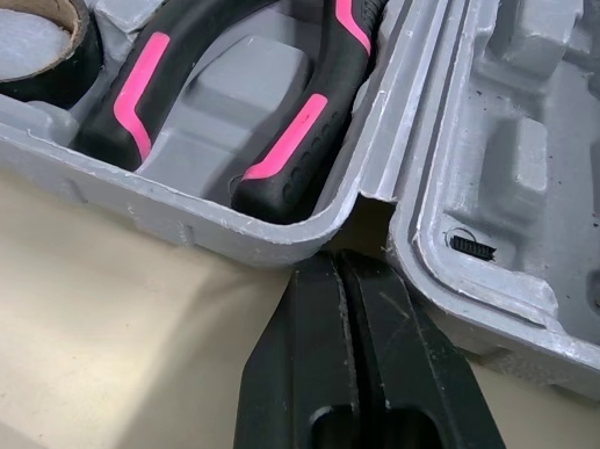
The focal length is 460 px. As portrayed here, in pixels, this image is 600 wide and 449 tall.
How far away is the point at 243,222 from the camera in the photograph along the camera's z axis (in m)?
0.079

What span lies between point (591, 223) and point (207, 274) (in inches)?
3.50

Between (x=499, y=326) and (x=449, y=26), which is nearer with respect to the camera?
(x=499, y=326)

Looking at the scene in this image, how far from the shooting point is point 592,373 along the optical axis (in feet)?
0.245

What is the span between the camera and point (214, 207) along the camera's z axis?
7.9 cm

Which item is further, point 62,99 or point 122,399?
point 62,99

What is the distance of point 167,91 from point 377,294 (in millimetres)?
63

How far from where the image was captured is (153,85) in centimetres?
9.5

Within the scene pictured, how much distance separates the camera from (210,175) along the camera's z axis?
10.3 centimetres

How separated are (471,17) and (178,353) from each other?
4.37 inches

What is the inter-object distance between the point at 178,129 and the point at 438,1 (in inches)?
3.06

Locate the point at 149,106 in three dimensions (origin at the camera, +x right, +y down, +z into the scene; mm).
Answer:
(-31, -24, 93)

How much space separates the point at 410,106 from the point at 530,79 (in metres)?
0.052

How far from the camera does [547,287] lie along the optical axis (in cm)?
8.2

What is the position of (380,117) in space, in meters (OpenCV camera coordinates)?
(0.017, -0.022, 0.096)

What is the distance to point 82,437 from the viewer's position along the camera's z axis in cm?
7.7

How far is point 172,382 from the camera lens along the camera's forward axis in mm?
83

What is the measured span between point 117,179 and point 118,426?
4.3 centimetres

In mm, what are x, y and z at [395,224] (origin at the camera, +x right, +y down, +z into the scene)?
(17, 0, 82)

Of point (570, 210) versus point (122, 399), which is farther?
point (570, 210)

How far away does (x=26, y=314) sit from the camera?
0.085m
